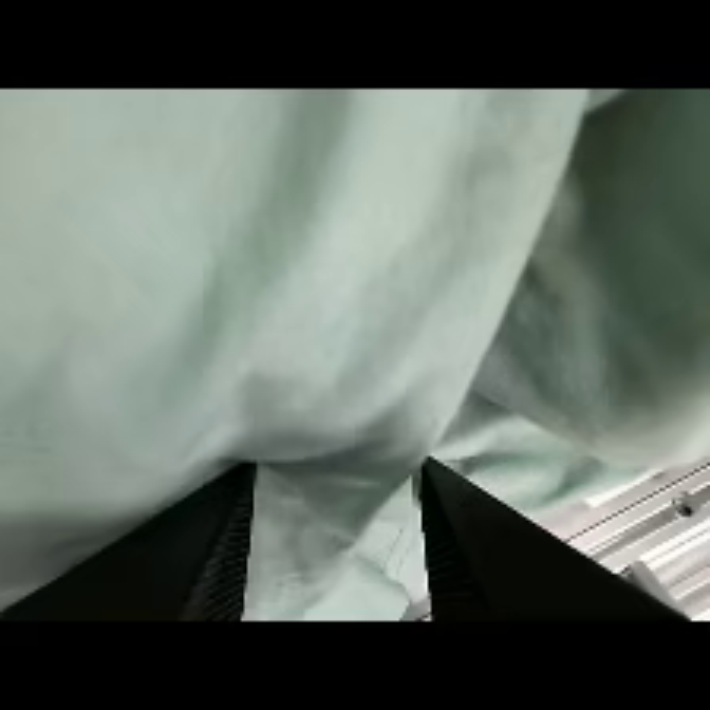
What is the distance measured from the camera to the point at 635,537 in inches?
12.15

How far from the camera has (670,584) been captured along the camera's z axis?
1.183 feet

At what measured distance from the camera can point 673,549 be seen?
31.0 cm

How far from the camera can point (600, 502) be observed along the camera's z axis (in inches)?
11.43

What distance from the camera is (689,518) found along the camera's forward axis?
0.31m

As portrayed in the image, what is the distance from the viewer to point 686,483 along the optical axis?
12.19 inches

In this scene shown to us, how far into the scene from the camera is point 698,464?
0.31 metres
